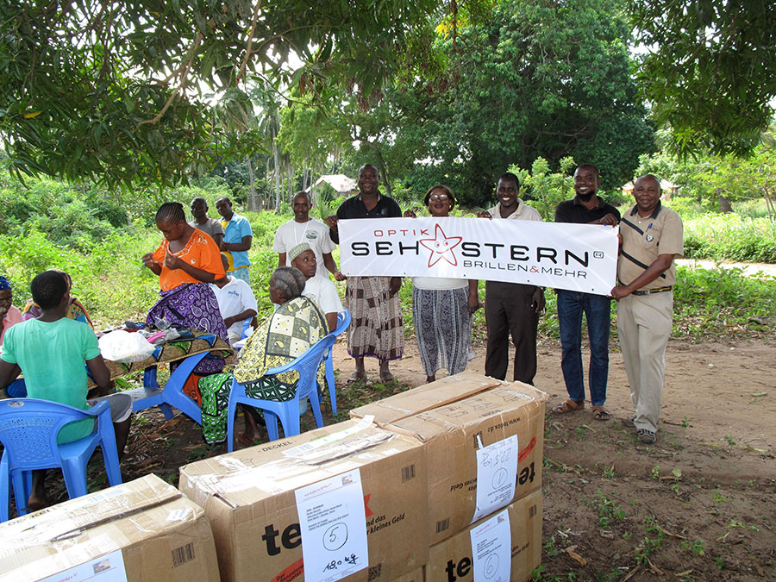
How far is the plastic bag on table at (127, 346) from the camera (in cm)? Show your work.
Endpoints: (98, 344), (155, 349)
True span ~ 36.5 cm
Span in pixels = sqrt((155 - 98)**2 + (349 - 344)**2) = 57 px
Focal length ~ 580 px
Depth = focal length * true span / span in pixels = 580 * 36.5 / 57 = 371.4 cm
